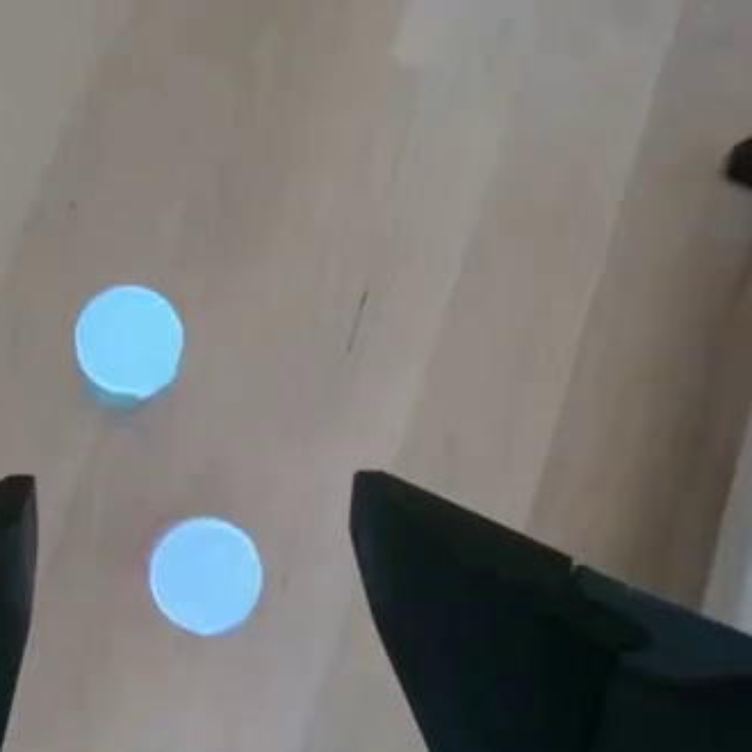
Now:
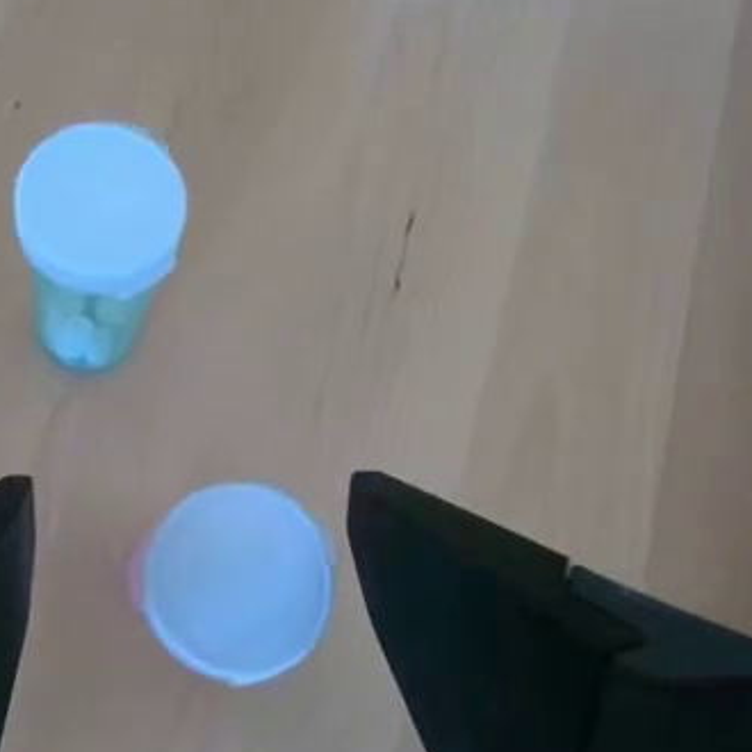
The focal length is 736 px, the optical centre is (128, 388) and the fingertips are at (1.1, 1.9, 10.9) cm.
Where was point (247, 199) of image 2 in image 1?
[240, 284]
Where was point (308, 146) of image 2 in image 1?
[288, 241]
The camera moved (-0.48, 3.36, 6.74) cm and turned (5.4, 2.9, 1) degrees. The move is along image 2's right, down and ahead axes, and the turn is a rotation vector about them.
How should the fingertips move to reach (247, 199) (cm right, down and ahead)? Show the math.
Match in image 1: (240, 284)
Lens distortion: small
Corrected for the turn = (240, 284) rotated by (-5.4, -2.9, -1) degrees = (200, 353)
Parallax in y = 353 - 199 = 154 px
Pixels from centre = 353 - 388 = -35 px
Depth = (focal length × move down - pixels from centre × move ahead) / parallax = (736 × 3.36 - (-35) × 6.74) / 154 = (2472.96 - (-235.9)) / 154 = 2708.86 / 154 = 17.6 cm
Right of the camera = (x - centre x) × depth / focal length = (247 - 128) × 17.6 / 736 = 2.8 cm
Down from the camera = (y - centre y) × depth / focal length = (199 - 388) × 17.6 / 736 = -4.5 cm
Offset = (right, down, depth) - fingertips = (2.8, -4.5, 17.6) - (1.1, 1.9, 10.9) = (1.7, -6.4, 6.7) cm
Between the fingers? no
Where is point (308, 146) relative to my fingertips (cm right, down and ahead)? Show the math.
Match in image 1: (288, 241)
Lens distortion: small
Corrected for the turn = (288, 241) rotated by (-5.4, -2.9, -1) degrees = (245, 311)
Parallax in y = 311 - 146 = 165 px
Pixels from centre = 311 - 388 = -77 px
Depth = (focal length × move down - pixels from centre × move ahead) / parallax = (736 × 3.36 - (-77) × 6.74) / 165 = (2472.96 - (-518.98)) / 165 = 2991.94 / 165 = 18.1 cm
Right of the camera = (x - centre x) × depth / focal length = (308 - 128) × 18.1 / 736 = 4.4 cm
Down from the camera = (y - centre y) × depth / focal length = (146 - 388) × 18.1 / 736 = -6.0 cm
Offset = (right, down, depth) - fingertips = (4.4, -6.0, 18.1) - (1.1, 1.9, 10.9) = (3.3, -7.9, 7.2) cm
Between the fingers? no
